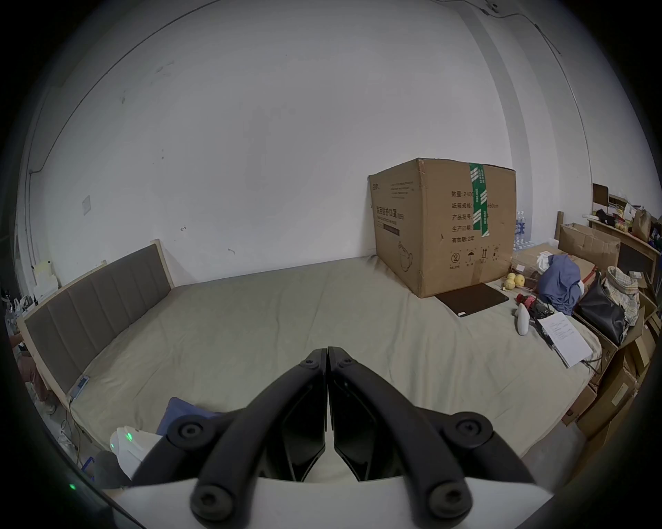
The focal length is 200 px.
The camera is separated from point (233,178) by 1024 millimeters.
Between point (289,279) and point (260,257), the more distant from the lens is point (260,257).
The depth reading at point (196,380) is 400 millimeters.
